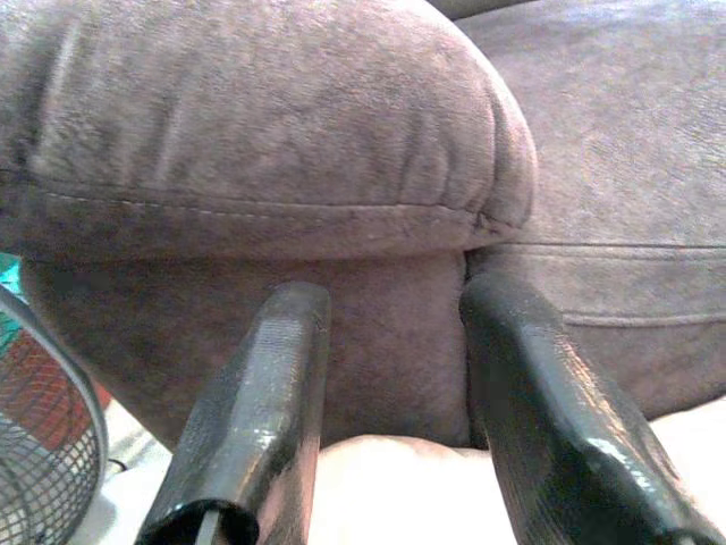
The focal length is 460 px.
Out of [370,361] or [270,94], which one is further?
[370,361]

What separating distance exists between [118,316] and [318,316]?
0.19 meters

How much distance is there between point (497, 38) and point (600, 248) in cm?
29.0

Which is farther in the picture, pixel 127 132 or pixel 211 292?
pixel 211 292

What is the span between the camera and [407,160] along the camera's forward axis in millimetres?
169

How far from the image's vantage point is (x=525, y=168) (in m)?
0.20

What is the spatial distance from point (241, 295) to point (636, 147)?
24.5 centimetres

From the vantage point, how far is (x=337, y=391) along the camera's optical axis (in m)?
0.28

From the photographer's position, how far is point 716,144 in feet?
0.87

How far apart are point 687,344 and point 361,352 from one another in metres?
0.20

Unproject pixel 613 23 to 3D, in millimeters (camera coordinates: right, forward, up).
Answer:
(218, 391, 215)

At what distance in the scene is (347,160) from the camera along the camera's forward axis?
0.16 meters

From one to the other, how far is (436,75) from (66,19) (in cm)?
12.2

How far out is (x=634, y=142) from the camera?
27.4 cm

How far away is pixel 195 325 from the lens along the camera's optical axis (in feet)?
0.78

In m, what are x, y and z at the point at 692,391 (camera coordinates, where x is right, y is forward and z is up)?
(0.214, 0.292, -0.077)

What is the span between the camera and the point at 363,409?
294 mm

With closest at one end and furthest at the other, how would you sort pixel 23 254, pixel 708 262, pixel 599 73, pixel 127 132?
1. pixel 127 132
2. pixel 23 254
3. pixel 708 262
4. pixel 599 73

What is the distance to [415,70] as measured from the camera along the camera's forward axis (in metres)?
0.17

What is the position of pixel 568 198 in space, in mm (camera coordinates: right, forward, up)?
(117, 257, 42)

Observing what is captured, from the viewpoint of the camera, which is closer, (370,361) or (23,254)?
(23,254)

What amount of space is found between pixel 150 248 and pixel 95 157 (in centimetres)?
4.0

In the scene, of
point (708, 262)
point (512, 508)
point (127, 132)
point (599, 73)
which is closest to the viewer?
point (512, 508)
